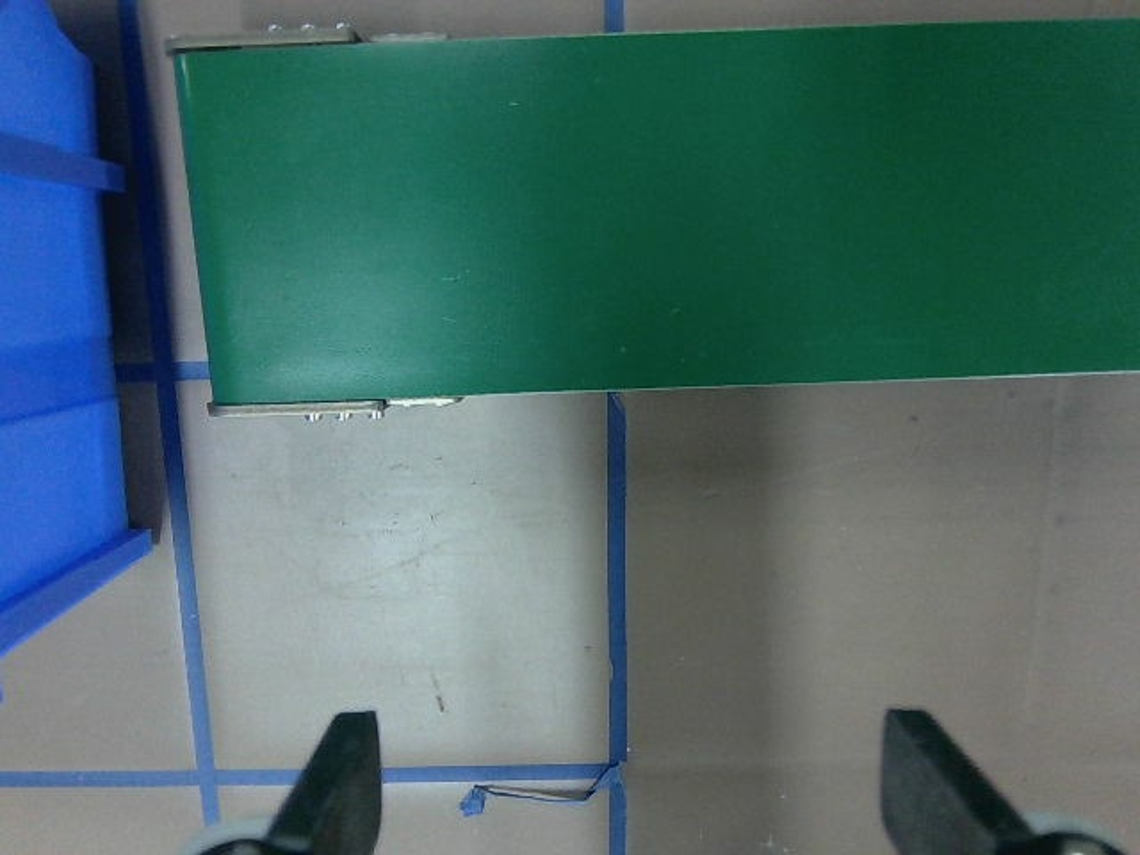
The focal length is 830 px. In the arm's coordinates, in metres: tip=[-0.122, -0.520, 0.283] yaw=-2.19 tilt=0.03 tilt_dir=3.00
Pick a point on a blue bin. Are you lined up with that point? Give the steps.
Blue bin: pixel (68, 542)
Where the gripper would land: (595, 463)
Gap right in the picture ≈ -0.252 m
Gap up in the picture ≈ -0.022 m
Picture right, in the arm's axes = (cos(yaw), sin(yaw)) = (cos(-2.19), sin(-2.19)) = (-0.580, -0.814)
Picture up, in the arm's axes = (-sin(yaw), cos(yaw)) = (0.814, -0.580)
Move = gap right * picture right + gap up * picture up = -0.252 * (-0.580, -0.814) + (-0.022) * (0.814, -0.580) = (0.128, 0.218) m
New position = tip + move = (-0.122, -0.520) + (0.128, 0.218) = (0.006, -0.302) m
Length of the move = sqrt(0.128^2 + 0.218^2) = 0.253 m
Lined up (within 0.02 m)? 0.253 >= 0.02, so no
